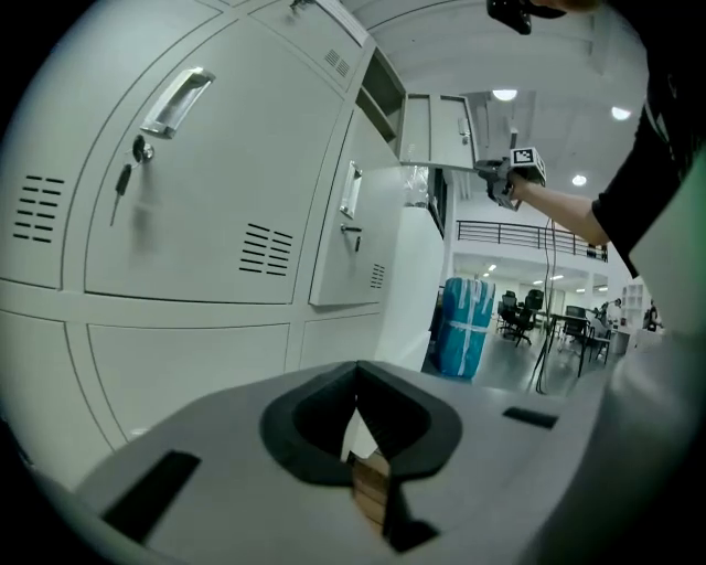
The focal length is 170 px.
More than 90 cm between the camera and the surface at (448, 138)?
no
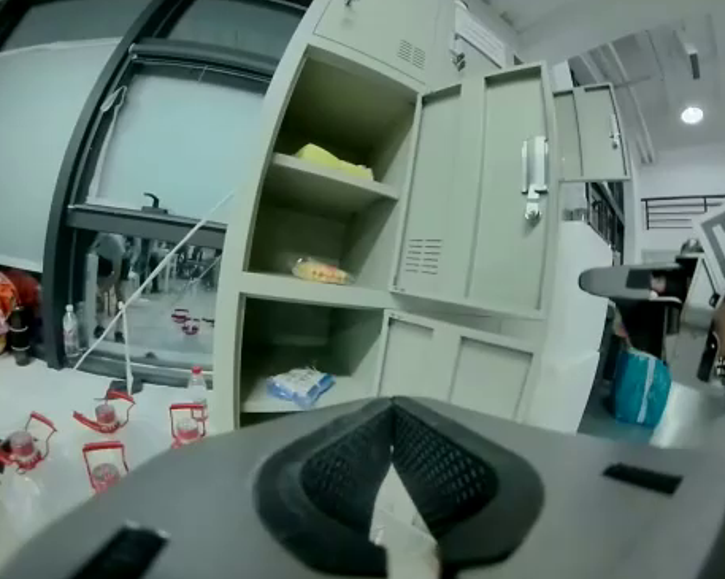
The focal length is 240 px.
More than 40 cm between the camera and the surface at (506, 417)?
no
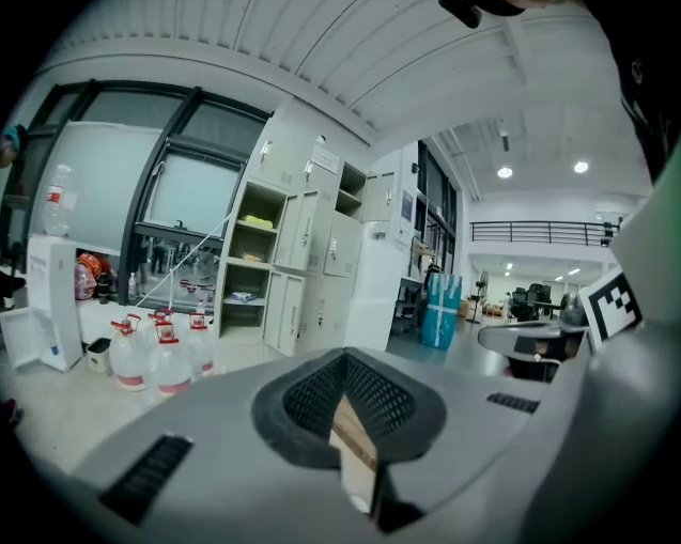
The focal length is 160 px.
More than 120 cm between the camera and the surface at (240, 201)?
no
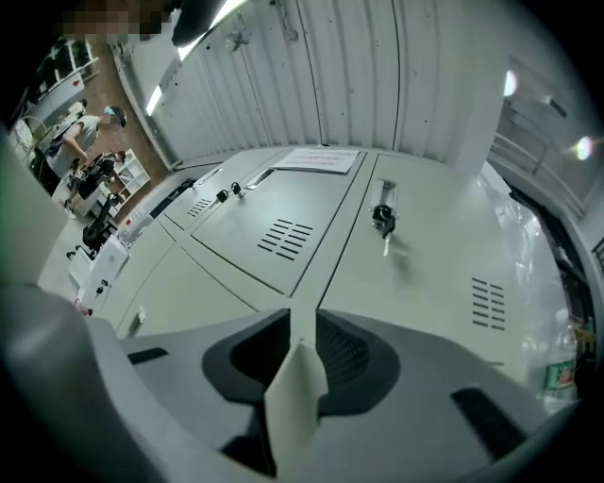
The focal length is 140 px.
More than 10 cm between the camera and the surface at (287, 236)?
yes
